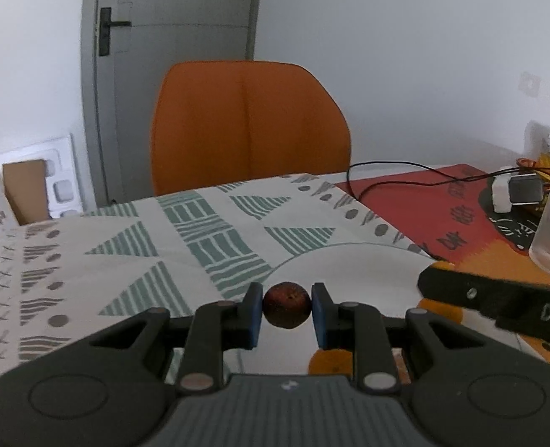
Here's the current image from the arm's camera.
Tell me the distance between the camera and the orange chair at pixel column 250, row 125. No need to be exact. 68 centimeters
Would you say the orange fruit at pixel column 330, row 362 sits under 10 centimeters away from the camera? no
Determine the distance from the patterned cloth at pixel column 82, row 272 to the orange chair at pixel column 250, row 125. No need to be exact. 52 centimeters
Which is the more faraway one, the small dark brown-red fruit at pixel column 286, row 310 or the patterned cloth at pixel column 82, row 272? the patterned cloth
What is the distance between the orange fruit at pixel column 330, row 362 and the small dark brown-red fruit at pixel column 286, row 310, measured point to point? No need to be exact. 7 centimeters
